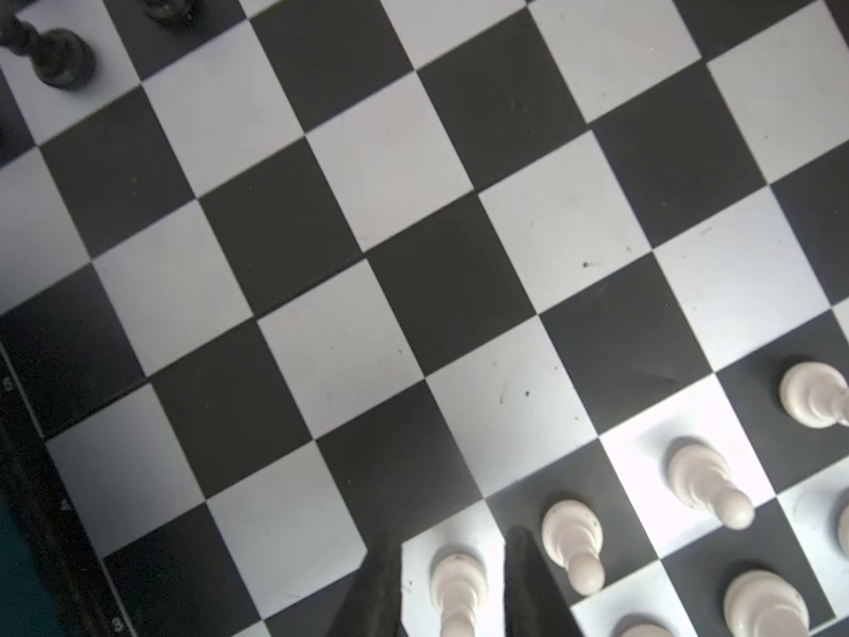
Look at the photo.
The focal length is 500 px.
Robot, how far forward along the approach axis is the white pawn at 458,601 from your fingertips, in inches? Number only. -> 0.8
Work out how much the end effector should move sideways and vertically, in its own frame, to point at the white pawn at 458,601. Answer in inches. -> right: 0.1 / down: 1.7
